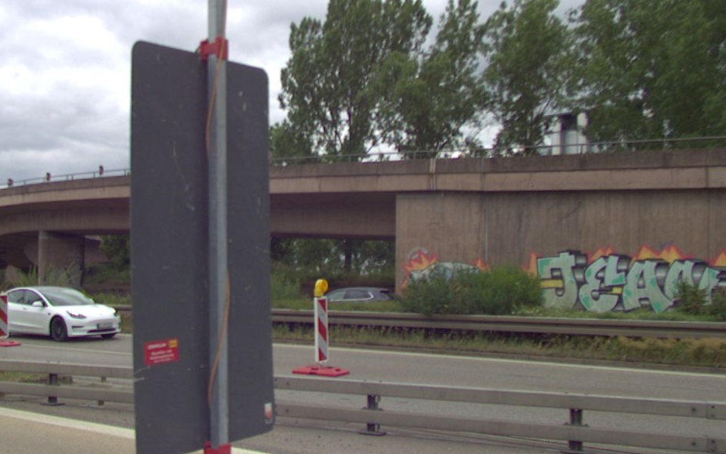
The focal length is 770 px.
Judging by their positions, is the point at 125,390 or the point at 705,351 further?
the point at 705,351

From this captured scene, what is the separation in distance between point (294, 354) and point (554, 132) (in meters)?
35.8

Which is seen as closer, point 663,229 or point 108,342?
point 108,342

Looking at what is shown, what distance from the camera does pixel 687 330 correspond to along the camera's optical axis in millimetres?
15102

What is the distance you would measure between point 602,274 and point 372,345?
12971mm

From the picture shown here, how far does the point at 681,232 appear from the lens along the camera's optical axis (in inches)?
1060

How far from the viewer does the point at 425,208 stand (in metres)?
31.5

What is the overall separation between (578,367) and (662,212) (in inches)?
569

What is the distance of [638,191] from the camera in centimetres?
2770

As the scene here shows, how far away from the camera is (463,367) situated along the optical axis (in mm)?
14009

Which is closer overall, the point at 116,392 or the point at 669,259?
the point at 116,392

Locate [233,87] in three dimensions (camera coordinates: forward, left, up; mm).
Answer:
(2338, 394, 411)

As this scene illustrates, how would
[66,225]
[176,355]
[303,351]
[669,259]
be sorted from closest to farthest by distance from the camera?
[176,355], [303,351], [669,259], [66,225]

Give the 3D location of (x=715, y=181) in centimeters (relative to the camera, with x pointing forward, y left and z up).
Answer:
(2627, -1047, 128)

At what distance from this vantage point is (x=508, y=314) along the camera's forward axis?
1690 cm

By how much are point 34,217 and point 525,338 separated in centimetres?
4499

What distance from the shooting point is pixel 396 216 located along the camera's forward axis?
32.1m

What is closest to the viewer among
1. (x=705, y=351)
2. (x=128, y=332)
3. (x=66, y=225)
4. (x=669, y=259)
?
(x=705, y=351)

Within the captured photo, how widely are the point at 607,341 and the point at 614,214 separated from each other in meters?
13.0

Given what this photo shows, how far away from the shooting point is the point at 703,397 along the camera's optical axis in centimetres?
1061

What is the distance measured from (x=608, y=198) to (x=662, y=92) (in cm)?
1473

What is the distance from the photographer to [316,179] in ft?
111

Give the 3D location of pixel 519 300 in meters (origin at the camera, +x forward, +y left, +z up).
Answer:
(17.01, -3.17, -1.50)
